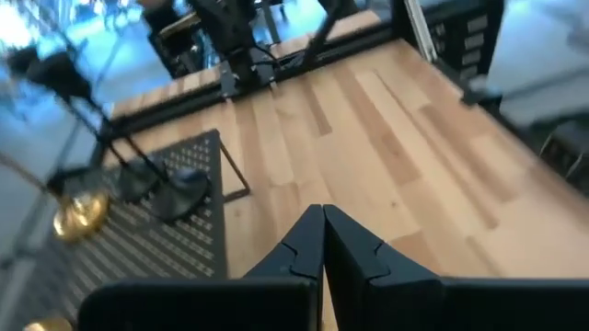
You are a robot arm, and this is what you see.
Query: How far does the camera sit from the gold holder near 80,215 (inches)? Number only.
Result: 13.2
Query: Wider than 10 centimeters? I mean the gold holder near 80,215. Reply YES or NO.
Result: NO
